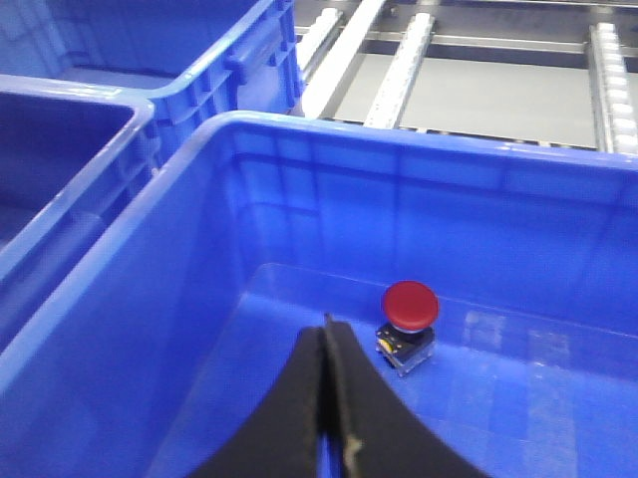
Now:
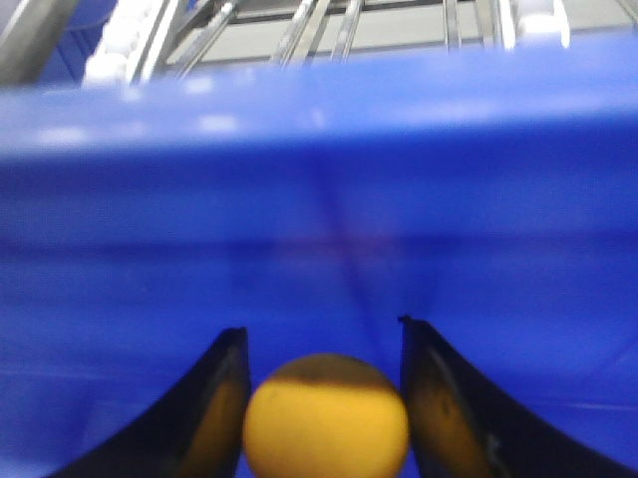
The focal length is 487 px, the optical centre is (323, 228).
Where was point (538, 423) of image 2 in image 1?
on the gripper
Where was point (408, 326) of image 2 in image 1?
on the gripper
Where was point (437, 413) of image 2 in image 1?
on the gripper
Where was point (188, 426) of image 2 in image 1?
on the gripper
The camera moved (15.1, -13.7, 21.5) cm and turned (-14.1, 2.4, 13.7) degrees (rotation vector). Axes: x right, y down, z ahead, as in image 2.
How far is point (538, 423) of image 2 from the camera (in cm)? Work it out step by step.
Same point in image 1: it moves with the camera, so can't triangulate
Depth ≈ 7.2 cm
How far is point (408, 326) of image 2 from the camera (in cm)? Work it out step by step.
Same point in image 1: it moves with the camera, so can't triangulate
Depth ≈ 10.7 cm
